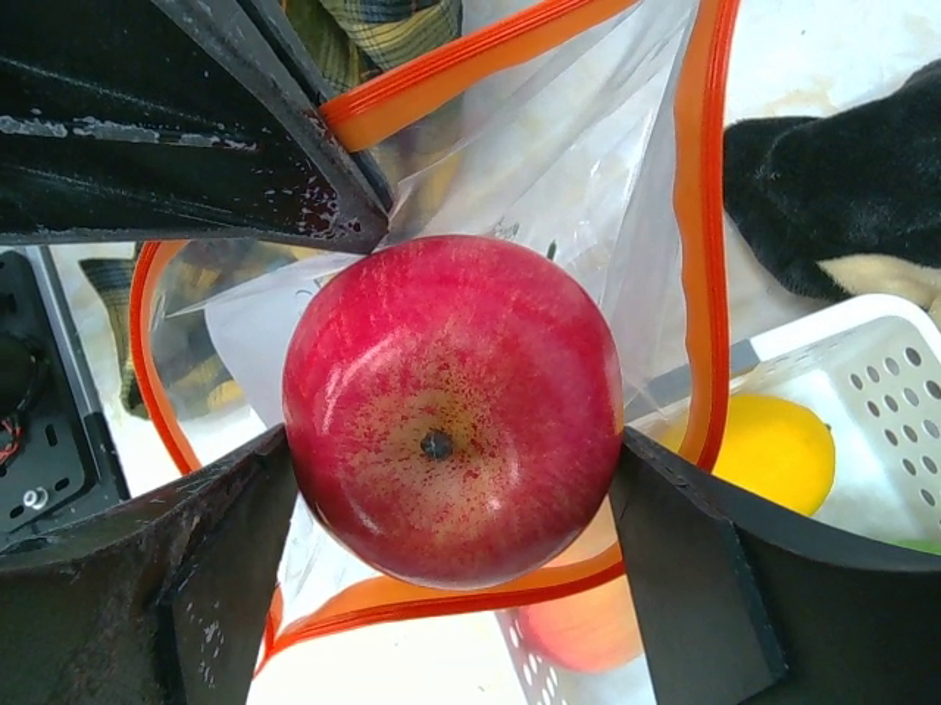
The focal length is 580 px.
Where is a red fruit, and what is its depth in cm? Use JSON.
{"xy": [452, 373], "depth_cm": 10.6}
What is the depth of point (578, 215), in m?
0.351
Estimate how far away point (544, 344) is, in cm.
10.8
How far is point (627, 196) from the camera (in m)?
0.348
